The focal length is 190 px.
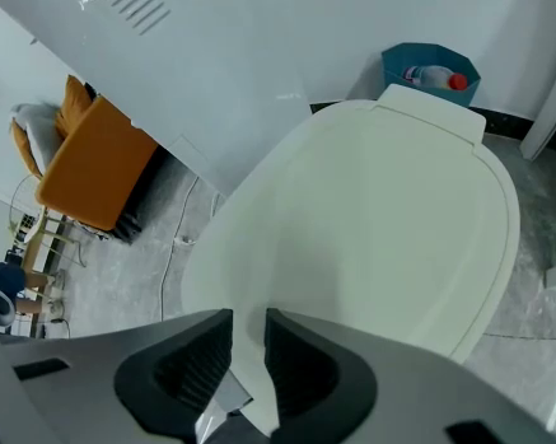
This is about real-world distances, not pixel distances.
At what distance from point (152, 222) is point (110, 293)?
50.9 cm

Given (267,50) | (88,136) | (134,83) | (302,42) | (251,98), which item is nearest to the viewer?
(134,83)

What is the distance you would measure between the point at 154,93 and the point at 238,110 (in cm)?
13.8

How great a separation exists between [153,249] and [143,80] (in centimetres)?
80.6

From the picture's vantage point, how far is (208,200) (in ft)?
2.53

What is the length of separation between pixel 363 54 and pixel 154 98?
531 mm

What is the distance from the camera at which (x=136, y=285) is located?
2.476ft

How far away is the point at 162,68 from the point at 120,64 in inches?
2.25

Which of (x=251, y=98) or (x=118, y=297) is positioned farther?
(x=118, y=297)

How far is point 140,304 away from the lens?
702 millimetres

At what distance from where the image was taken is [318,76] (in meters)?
0.51

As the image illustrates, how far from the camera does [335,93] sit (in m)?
0.55

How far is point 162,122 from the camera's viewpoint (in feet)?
0.80

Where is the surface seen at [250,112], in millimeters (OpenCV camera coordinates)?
(-46, -193, 306)

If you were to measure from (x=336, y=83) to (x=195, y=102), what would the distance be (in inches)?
18.85

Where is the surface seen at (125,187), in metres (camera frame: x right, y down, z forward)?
(-0.760, -0.170, 0.775)

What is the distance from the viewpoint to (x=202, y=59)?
0.20 metres

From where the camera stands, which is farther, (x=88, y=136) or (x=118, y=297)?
(x=118, y=297)

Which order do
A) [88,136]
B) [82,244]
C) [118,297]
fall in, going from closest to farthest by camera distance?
[88,136] < [118,297] < [82,244]

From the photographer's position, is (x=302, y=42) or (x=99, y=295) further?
(x=99, y=295)

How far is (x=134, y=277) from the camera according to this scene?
0.78m

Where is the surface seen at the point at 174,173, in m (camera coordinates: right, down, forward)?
(-0.566, -0.268, 0.947)

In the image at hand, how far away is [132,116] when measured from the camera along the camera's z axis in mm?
211
